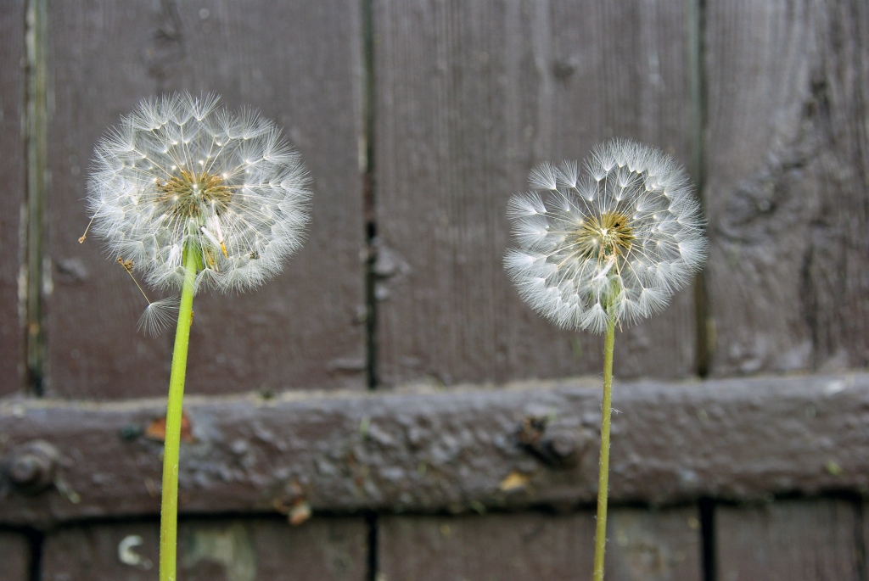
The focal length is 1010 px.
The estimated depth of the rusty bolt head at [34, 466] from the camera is twelve inches.
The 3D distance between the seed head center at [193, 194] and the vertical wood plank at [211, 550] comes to six inches.
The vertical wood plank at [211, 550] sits twelve inches from the camera.
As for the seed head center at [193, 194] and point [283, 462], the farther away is point [283, 462].
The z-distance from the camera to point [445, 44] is thirteen inches.
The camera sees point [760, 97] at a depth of thirteen inches.
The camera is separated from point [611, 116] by thirteen inches.
